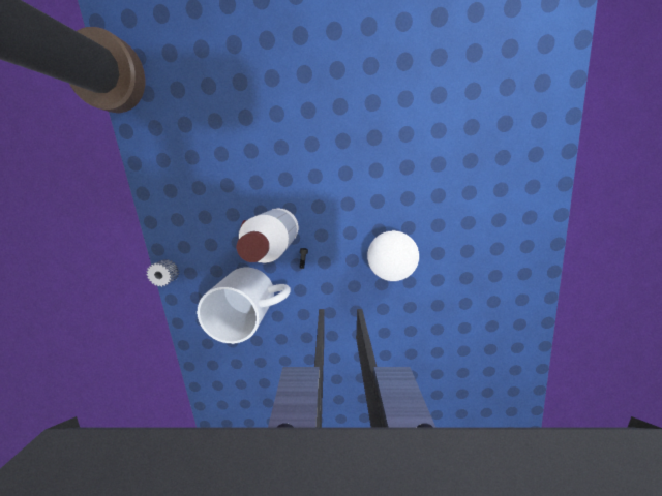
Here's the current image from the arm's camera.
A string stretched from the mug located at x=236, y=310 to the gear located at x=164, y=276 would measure 114 millimetres.
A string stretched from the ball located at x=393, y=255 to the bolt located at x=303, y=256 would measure 132 millimetres.
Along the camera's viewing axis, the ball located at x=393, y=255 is 315 millimetres out.
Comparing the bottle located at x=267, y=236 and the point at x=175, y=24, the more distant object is the point at x=175, y=24.
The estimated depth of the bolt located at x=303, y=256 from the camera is 377 millimetres.
